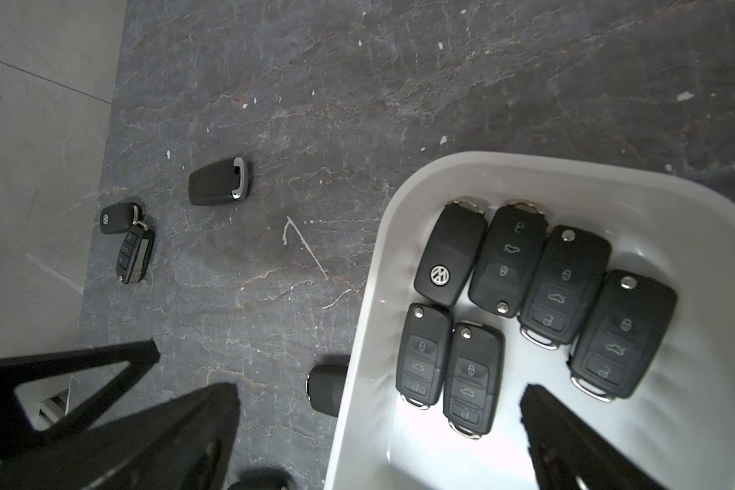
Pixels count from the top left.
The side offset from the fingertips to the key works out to 4.7 centimeters left.
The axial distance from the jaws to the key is 9.2 centimeters.
